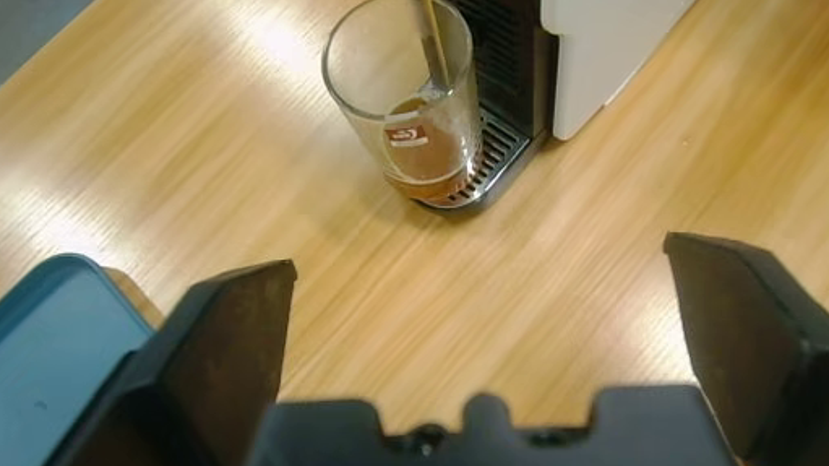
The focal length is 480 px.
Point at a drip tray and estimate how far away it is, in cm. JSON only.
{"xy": [506, 151], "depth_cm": 29.7}
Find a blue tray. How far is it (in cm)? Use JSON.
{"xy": [28, 367], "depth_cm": 31.2}
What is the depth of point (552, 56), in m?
0.244
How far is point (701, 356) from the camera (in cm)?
10.3
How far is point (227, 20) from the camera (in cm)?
38.6
